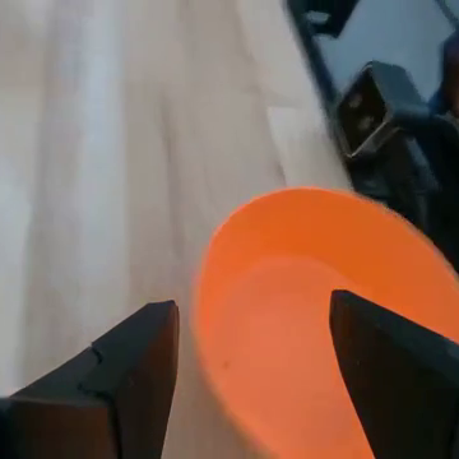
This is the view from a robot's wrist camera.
Check the distance from my fingertips to the plain orange bowl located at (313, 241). (in centimeters) A rough figure will do. -> About 13 cm.
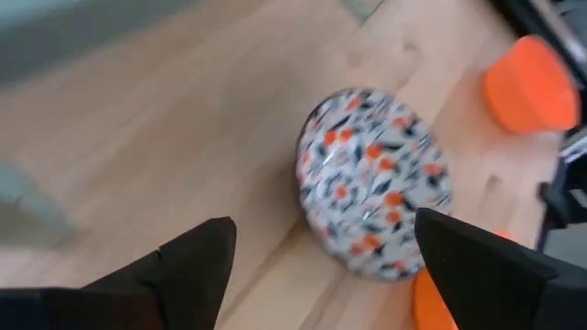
Check the distance from my fingertips to the flowery bowl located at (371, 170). (in centimeters) A rough figure will do. -> About 10 cm.
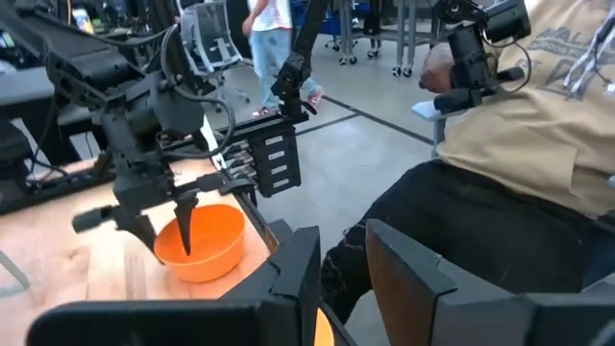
Check the distance from my fingertips to the orange bowl located at (216, 220). (in centimeters) A rough figure will do. -> About 38 cm.
